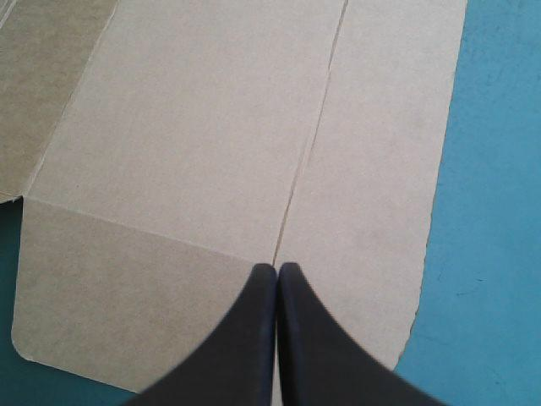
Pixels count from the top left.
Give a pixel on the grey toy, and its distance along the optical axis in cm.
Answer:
can't see any grey toy
I'd like to know the distance between the spot at pixel [166, 71] and the spot at pixel [239, 288]. Report lengths in cm.
Answer:
18.2cm
Relative to the camera, is the spot at pixel [507, 321] nearer than the spot at pixel [525, 20]? True or false?
Answer:
true
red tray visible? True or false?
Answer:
false
